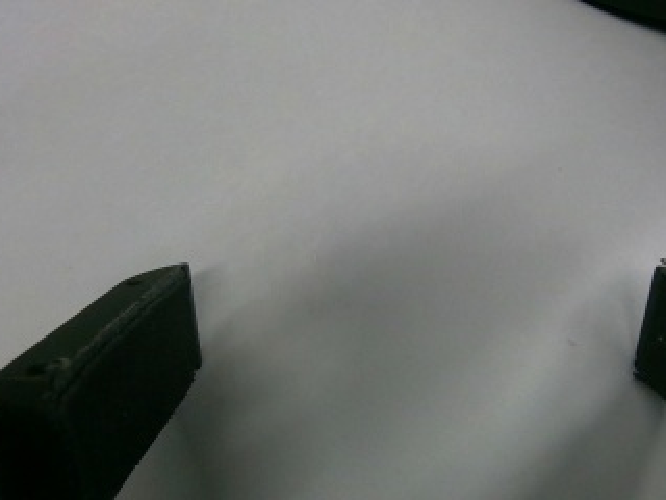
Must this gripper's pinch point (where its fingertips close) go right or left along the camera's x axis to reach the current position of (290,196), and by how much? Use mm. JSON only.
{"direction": "left", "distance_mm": 32}

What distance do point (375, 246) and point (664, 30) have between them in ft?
0.412

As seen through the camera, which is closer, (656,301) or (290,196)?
(656,301)

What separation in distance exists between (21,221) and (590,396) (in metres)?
0.154

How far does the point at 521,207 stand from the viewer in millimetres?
119

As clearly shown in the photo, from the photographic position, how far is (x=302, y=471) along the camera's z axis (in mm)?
99

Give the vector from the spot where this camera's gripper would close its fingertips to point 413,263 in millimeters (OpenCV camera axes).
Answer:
(0, -4, 4)

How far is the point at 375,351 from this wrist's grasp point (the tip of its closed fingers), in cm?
2.0

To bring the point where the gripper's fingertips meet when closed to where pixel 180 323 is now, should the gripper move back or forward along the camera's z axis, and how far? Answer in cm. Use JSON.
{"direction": "back", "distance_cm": 2.7}

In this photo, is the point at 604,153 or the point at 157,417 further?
the point at 604,153

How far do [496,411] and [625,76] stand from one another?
0.370 ft

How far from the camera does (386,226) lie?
0.121m

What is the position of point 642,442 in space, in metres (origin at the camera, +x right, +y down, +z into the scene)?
(0.068, 0.043, 0.093)

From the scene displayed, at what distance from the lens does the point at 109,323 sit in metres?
0.069

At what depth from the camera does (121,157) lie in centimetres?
13.9

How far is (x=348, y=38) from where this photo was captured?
0.151 m

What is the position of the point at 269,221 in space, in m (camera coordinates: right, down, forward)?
(-0.017, -0.008, 0.125)

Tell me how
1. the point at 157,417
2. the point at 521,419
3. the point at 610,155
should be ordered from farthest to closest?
1. the point at 610,155
2. the point at 521,419
3. the point at 157,417

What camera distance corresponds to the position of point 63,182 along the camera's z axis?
0.450ft

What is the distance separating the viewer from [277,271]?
0.390 ft

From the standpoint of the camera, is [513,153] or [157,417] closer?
[157,417]

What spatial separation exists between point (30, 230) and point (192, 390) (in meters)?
0.067

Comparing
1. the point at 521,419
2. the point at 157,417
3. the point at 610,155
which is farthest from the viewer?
the point at 610,155

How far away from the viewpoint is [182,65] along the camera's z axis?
152 mm

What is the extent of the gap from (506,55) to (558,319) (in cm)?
8.8

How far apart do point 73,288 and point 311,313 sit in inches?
2.45

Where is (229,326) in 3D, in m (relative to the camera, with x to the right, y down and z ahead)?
(-0.025, 0.019, 0.114)
